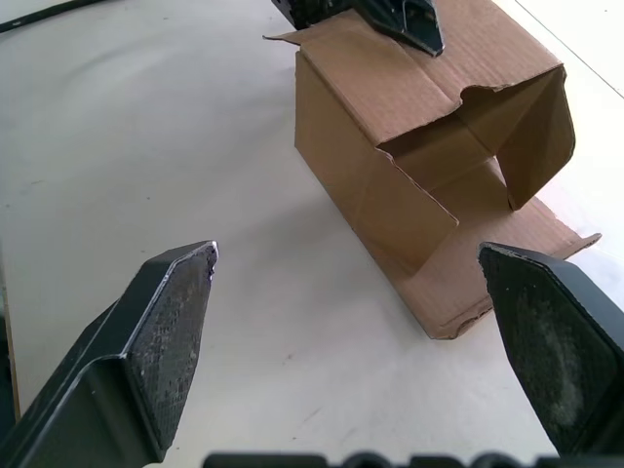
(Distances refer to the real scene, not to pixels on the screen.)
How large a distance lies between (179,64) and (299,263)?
150 mm

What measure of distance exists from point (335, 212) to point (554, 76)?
112mm

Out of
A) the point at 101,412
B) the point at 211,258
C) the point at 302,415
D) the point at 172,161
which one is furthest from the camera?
the point at 172,161

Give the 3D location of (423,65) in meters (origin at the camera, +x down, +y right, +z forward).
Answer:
(-0.070, 0.047, 0.159)

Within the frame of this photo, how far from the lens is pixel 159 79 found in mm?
226

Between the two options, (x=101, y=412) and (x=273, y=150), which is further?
(x=273, y=150)

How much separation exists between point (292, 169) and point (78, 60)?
155mm

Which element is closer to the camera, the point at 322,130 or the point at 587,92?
the point at 322,130

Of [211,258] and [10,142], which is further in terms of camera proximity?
[10,142]

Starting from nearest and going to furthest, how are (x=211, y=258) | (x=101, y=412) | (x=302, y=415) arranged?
(x=101, y=412)
(x=211, y=258)
(x=302, y=415)

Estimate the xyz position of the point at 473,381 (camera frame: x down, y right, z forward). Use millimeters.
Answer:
(61, 65, 153)

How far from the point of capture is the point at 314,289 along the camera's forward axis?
170 millimetres

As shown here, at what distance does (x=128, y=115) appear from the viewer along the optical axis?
214 millimetres

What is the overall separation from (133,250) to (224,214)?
0.04m

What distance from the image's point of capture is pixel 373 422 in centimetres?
14.6

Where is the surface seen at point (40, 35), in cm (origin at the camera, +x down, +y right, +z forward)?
(-12.5, -17.4, 24.0)

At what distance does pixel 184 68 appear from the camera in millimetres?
230

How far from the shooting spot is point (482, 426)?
145 mm

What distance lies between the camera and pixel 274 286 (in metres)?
0.17

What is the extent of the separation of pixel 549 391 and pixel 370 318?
9.5 centimetres

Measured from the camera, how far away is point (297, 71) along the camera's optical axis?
172mm

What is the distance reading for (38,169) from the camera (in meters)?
0.20

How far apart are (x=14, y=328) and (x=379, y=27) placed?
0.20m
